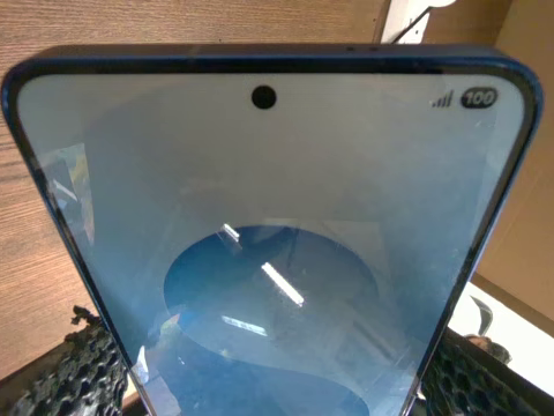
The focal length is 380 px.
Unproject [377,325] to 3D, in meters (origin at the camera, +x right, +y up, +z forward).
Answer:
(0.021, -0.025, 0.079)

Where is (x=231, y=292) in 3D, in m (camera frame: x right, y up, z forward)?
(-0.009, -0.017, 0.076)

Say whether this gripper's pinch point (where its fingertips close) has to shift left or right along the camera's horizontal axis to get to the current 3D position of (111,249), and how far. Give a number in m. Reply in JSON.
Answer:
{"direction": "left", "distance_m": 0.031}

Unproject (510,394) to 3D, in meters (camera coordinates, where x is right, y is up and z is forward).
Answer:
(0.042, -0.034, 0.066)

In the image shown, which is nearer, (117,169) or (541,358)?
(117,169)

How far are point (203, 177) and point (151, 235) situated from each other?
16 millimetres

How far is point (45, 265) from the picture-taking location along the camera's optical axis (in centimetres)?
28.2

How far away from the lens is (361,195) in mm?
61

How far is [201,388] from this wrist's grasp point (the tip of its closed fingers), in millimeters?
23

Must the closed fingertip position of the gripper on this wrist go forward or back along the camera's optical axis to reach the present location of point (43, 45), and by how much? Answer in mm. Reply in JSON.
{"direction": "forward", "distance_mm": 121}

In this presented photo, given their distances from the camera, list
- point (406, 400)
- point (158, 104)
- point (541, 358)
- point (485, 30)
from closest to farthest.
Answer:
point (158, 104)
point (406, 400)
point (485, 30)
point (541, 358)

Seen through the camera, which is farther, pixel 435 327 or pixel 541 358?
pixel 541 358

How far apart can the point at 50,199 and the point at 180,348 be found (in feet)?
0.144

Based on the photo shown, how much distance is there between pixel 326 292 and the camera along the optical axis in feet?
0.243

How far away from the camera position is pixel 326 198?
62 millimetres

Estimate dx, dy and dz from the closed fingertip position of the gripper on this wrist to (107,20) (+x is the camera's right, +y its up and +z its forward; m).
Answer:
(-0.105, 0.151, 0.138)

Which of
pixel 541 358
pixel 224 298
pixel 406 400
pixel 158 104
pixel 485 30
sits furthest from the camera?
pixel 541 358

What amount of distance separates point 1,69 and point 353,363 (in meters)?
0.238

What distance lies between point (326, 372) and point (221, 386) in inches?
1.08

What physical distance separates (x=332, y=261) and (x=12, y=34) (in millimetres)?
231

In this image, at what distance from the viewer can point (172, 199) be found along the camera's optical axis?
0.064 m

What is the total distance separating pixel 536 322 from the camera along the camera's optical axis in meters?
0.773

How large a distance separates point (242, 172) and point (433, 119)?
1.17 inches

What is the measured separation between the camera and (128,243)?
2.74 inches

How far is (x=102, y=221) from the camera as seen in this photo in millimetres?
67

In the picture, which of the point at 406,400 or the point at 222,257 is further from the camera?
the point at 406,400

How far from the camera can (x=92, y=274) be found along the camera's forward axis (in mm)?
75
